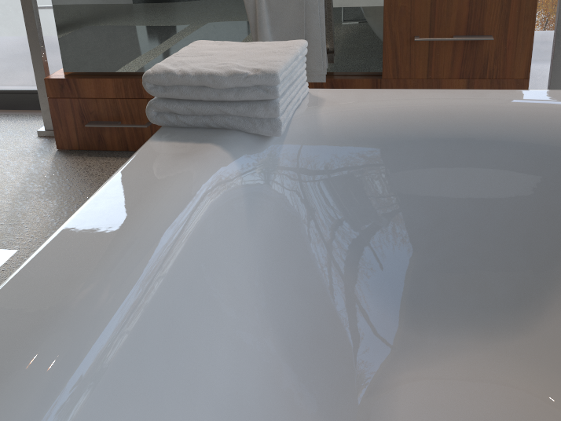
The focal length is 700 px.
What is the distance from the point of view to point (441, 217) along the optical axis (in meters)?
1.57

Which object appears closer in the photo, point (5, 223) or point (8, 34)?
point (5, 223)

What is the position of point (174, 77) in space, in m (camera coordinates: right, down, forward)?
(-0.22, -0.28, 1.43)

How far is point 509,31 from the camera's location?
2.38 metres

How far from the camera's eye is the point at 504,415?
53.0 inches

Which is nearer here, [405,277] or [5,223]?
[405,277]

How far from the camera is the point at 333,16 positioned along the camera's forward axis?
2.51 metres

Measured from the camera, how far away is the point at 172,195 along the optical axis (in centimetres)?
118

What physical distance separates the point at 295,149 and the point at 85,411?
85cm

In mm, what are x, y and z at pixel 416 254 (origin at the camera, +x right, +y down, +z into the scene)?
(303, 99, 1569)

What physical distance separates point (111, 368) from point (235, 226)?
1.68 feet

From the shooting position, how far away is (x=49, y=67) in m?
8.00

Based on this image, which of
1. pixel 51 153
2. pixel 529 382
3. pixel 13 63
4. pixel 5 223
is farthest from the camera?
pixel 13 63

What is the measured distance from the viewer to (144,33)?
8.73 feet

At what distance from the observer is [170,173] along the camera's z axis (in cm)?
126

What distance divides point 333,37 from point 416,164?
3.72 ft

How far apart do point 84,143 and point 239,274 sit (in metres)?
1.79

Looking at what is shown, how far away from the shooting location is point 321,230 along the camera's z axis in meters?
1.51

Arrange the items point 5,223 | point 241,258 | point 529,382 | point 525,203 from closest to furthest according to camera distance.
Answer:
point 241,258 < point 529,382 < point 525,203 < point 5,223

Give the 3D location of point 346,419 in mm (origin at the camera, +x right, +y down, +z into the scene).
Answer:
(124, 396, 1333)

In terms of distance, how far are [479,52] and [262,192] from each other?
1355 millimetres

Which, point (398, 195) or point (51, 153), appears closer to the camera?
point (398, 195)

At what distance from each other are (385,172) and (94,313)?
85 cm
